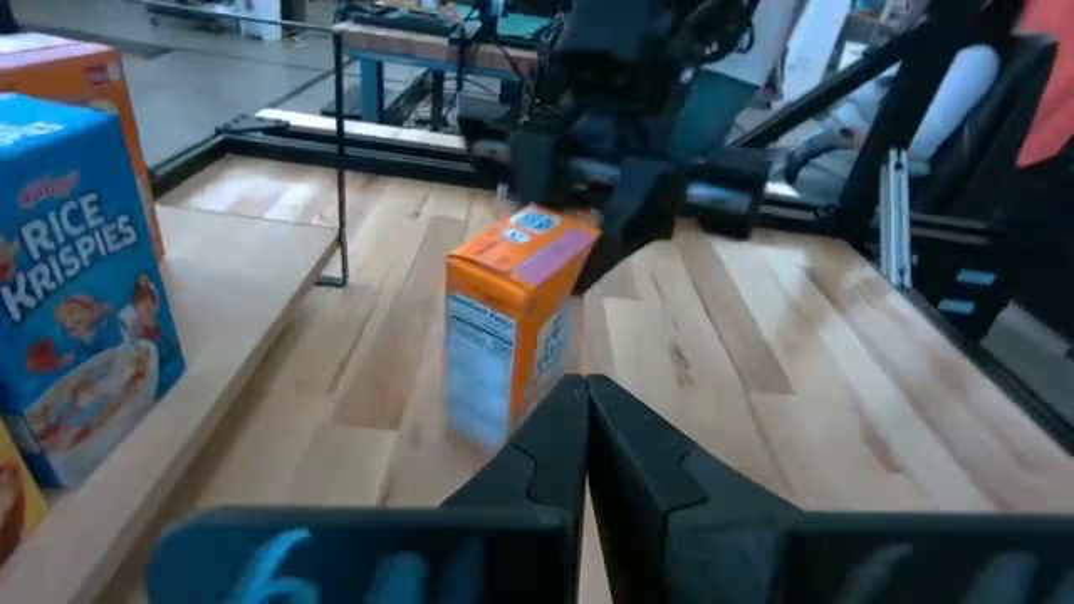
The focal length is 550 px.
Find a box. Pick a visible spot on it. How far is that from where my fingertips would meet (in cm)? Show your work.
Where the fingertips would meet: pixel (591, 401), depth: about 11.0 cm
Box: pixel (510, 328), depth: about 24.0 cm
Forward = object depth - fingertip depth = 24.0 - 11.0 = 13.0 cm
Right of the fingertips: about -2.3 cm
Down from the fingertips: about -1.0 cm
Straight-line distance = sqrt(forward^2 + right^2 + down^2) = sqrt(13.0^2 + (-2.3)^2 + (-1.0)^2) = 13.2 cm
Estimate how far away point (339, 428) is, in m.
0.304
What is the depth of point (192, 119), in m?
3.221
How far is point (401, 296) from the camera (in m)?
0.422
